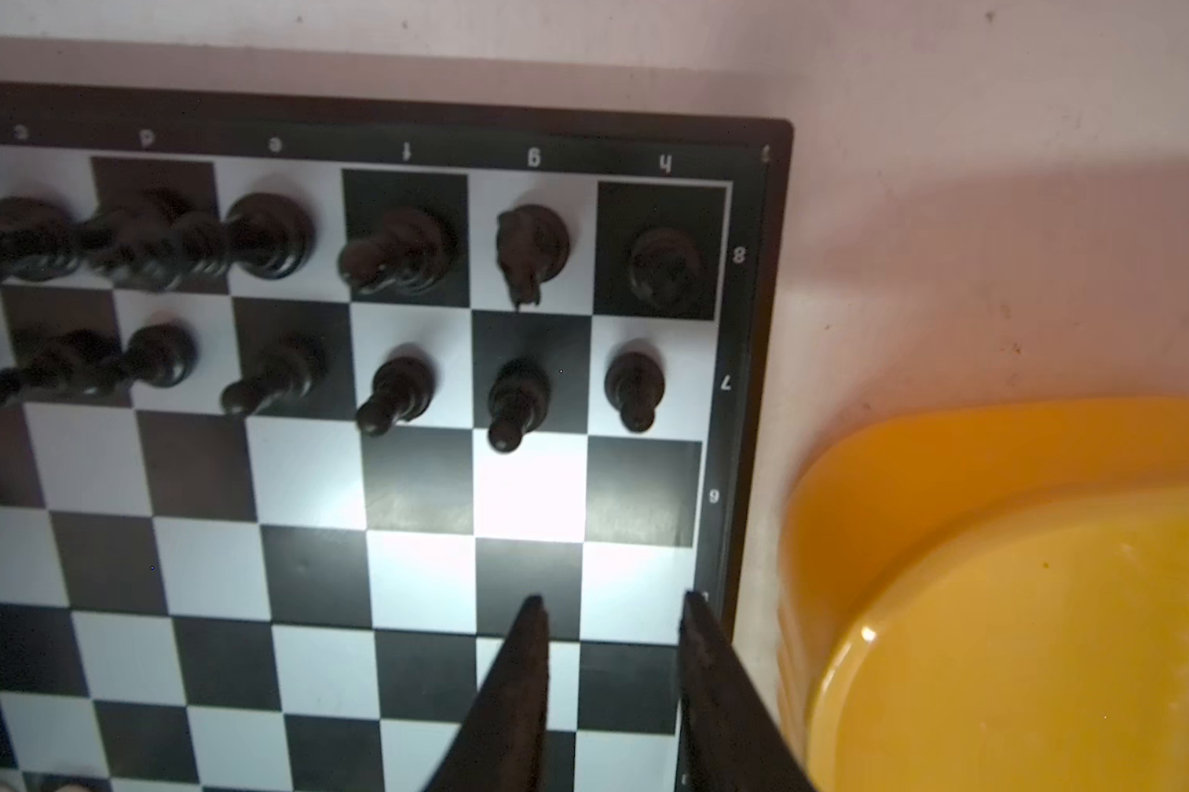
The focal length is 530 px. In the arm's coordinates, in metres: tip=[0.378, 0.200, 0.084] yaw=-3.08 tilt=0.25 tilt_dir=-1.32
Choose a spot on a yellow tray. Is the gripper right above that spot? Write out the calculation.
Yellow tray: pixel (1087, 587)
Where the gripper would land: (610, 468)
Gap right in the picture ≈ 0.150 m
Gap up in the picture ≈ -0.043 m
Picture right, in the arm's axes = (cos(yaw), sin(yaw)) = (cos(-3.08), sin(-3.08)) = (-0.998, -0.062)
Picture up, in the arm's axes = (-sin(yaw), cos(yaw)) = (0.062, -0.998)
Move = gap right * picture right + gap up * picture up = 0.150 * (-0.998, -0.062) + (-0.043) * (0.062, -0.998) = (-0.152, 0.034) m
New position = tip + move = (0.378, 0.200) + (-0.152, 0.034) = (0.226, 0.234) m
Distance to move = sqrt((-0.152)^2 + 0.034^2) = 0.156 m
Lined up (within 0.02 m)? 0.156 >= 0.02, so no
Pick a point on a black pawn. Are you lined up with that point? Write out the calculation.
Black pawn: pixel (521, 388)
Where the gripper would land: (610, 468)
Gap right in the picture ≈ -0.023 m
Gap up in the picture ≈ 0.024 m
Picture right, in the arm's axes = (cos(yaw), sin(yaw)) = (cos(-3.08), sin(-3.08)) = (-0.998, -0.062)
Picture up, in the arm's axes = (-sin(yaw), cos(yaw)) = (0.062, -0.998)
Move = gap right * picture right + gap up * picture up = -0.023 * (-0.998, -0.062) + 0.024 * (0.062, -0.998) = (0.024, -0.023) m
New position = tip + move = (0.378, 0.200) + (0.024, -0.023) = (0.402, 0.177) m
Distance to move = sqrt(0.024^2 + (-0.023)^2) = 0.033 m
Lined up (within 0.02 m)? 0.033 >= 0.02, so no
